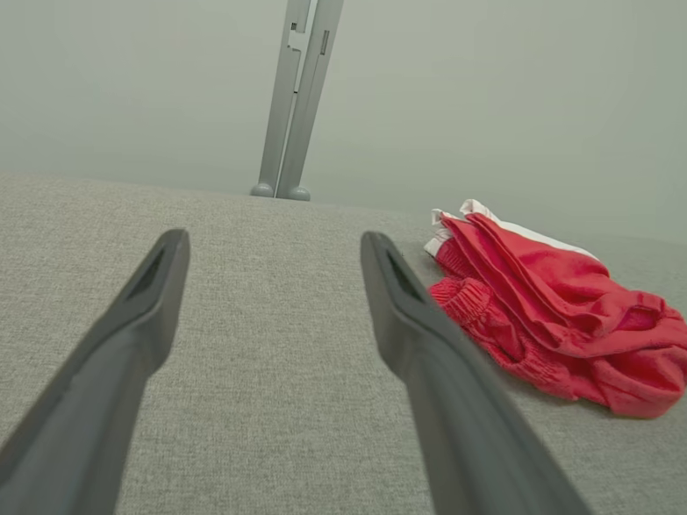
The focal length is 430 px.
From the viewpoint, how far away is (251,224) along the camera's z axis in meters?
0.370

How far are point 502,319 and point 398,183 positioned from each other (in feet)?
1.767

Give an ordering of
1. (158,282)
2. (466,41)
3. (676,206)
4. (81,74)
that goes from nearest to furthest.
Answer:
(158,282), (81,74), (466,41), (676,206)

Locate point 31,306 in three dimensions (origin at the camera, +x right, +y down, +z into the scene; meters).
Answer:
(-0.184, 0.031, 0.226)

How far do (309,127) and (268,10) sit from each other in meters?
0.189

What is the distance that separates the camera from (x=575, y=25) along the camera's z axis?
0.705 meters

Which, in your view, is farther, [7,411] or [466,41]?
[466,41]

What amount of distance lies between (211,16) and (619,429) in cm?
62.6

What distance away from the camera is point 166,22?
548mm

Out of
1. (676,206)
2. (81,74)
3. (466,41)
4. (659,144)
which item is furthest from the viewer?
(676,206)

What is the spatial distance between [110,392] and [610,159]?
0.988 m

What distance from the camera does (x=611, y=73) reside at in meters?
0.769

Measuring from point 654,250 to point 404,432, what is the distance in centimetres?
48.7

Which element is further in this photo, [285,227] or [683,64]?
[683,64]

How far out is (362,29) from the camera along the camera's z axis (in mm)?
628

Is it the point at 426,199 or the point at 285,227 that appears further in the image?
the point at 426,199

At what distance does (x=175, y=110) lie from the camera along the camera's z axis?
0.621 meters

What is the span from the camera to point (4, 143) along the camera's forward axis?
1.889ft

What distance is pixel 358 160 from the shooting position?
0.753 meters

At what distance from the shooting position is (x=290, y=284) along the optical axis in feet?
1.012

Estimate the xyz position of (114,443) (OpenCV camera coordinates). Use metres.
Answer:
(-0.035, 0.029, 0.062)

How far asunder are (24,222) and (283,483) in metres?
0.267

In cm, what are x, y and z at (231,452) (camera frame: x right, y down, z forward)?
(-5.2, 9.1, 20.0)
